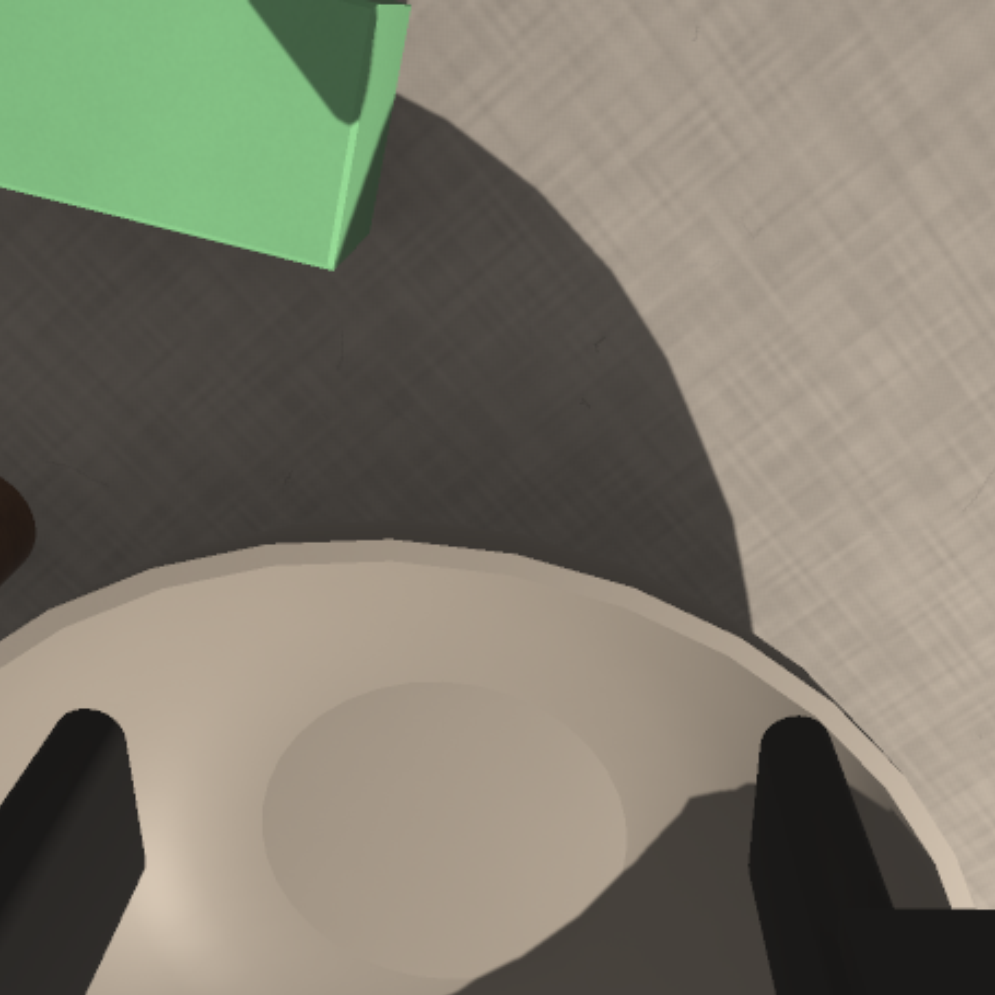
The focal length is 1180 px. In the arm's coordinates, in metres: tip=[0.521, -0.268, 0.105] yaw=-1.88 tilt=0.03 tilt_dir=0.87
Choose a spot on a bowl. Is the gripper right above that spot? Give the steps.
Bowl: pixel (401, 794)
Going straight down, the gripper lands at: (490, 549)
Gap right in the picture ≈ -0.020 m
Gap up in the picture ≈ -0.067 m
Picture right, in the arm's axes = (cos(yaw), sin(yaw)) = (cos(-1.88), sin(-1.88)) = (-0.304, -0.953)
Picture up, in the arm's axes = (-sin(yaw), cos(yaw)) = (0.953, -0.304)
Move = gap right × picture right + gap up × picture up = -0.020 × (-0.304, -0.953) + (-0.067) × (0.953, -0.304) = (-0.058, 0.039) m
Target = tip + move = (0.521, -0.268) + (-0.058, 0.039) = (0.463, -0.229) m
Distance to move = √((-0.058)² + 0.039²) = 0.070 m
Lined up (within 0.02 m)? 0.070 ≥ 0.02, so no
